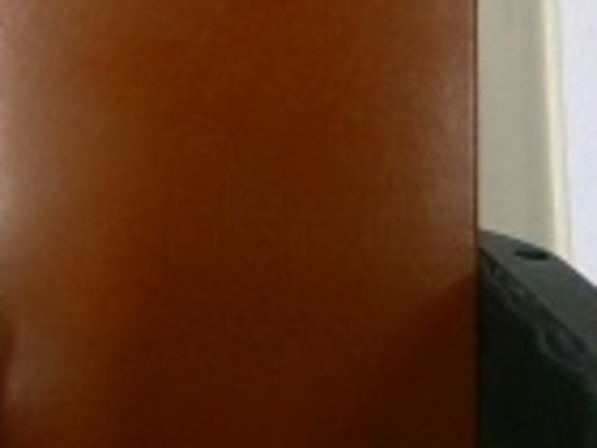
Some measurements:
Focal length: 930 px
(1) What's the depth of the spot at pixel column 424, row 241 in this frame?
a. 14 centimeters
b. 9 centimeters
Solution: b
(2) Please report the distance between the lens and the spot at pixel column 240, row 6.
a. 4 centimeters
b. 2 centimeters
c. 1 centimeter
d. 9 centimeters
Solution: d
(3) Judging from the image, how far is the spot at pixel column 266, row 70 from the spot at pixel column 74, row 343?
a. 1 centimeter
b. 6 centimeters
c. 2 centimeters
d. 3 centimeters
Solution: d
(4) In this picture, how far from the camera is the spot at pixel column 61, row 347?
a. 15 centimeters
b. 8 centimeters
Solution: b
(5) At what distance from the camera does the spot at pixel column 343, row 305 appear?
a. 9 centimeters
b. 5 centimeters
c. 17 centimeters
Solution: a
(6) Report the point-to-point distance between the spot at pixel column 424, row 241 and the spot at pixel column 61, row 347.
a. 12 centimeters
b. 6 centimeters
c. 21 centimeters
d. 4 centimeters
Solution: d
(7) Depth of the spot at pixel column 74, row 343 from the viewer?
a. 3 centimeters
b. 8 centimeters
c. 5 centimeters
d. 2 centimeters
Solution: b
